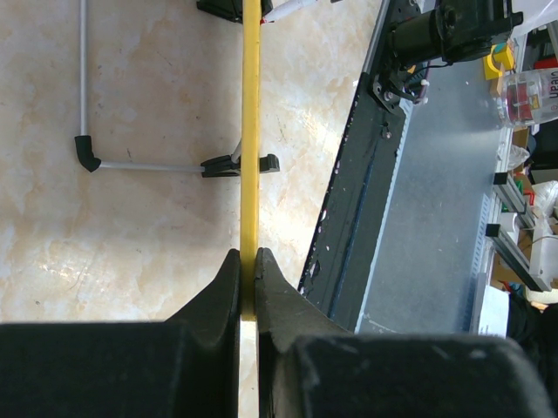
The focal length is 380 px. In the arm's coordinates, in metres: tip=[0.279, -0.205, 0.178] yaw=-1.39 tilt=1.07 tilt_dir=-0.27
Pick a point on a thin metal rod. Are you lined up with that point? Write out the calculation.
Thin metal rod: pixel (83, 117)
Spot straight below the gripper: (111, 243)
Gap right in the image ≈ -0.024 m
Gap up in the image ≈ 0.089 m
Image right, in the arm's axes = (cos(yaw), sin(yaw)) = (cos(-1.39), sin(-1.39)) = (0.180, -0.984)
Image up, in the arm's axes = (-sin(yaw), cos(yaw)) = (0.984, 0.180)
Move = gap right · image right + gap up · image up = -0.024 · (0.180, -0.984) + 0.089 · (0.984, 0.180) = (0.083, 0.040) m
Goal = tip + move = (0.279, -0.205) + (0.083, 0.040) = (0.362, -0.165) m
Distance to move = √(0.083² + 0.040²) = 0.092 m
Lined up (within 0.02 m)? 0.092 ≥ 0.02, so no
